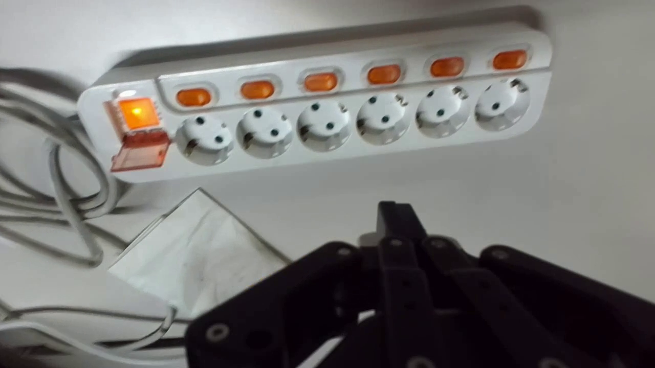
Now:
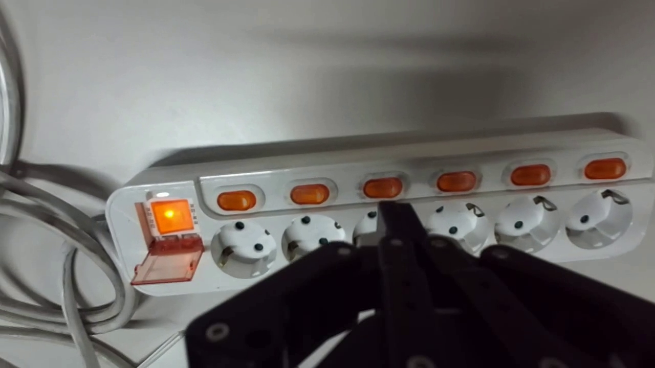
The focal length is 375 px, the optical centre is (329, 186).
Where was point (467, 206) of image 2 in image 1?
[396, 98]
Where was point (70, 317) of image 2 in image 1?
[64, 206]
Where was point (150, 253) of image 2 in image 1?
[124, 146]
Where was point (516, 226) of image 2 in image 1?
[438, 114]
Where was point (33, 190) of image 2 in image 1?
[8, 94]
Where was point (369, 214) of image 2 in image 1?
[312, 107]
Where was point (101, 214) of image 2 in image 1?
[75, 115]
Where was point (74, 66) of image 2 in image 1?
out of view
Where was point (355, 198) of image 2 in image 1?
[298, 92]
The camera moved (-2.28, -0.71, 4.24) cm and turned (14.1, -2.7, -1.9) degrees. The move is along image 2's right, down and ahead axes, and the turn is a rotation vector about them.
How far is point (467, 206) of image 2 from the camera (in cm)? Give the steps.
Same point in image 1: (396, 98)
Lens distortion: small
With the camera's turn undone = (396, 98) rotated by (-14.1, 2.7, 1.9) degrees = (414, 194)
Disparity in x = 414 − 467 = -53 px
Pixels from centre = 414 − 329 = 85 px
Depth = (focal length × move right − pixels from centre × move ahead) ÷ disparity = (375 × (-2.28) − 85 × 4.24) ÷ (-53) = (-855 − 360.4) ÷ (-53) = -1215.4 ÷ (-53) = 22.9 cm
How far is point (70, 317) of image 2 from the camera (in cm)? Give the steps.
Same point in image 1: (64, 206)
Lens distortion: small
With the camera's turn undone = (64, 206) rotated by (-14.1, 2.7, 1.9) degrees = (78, 291)
Disparity in y = 291 − 317 = -26 px
Pixels from centre = 291 − 186 = 105 px
Depth = (focal length × move down − pixels from centre × move ahead) ÷ disparity = (375 × (-0.71) − 105 × 4.24) ÷ (-26) = (-266.25 − 445.2) ÷ (-26) = -711.45 ÷ (-26) = 27.4 cm
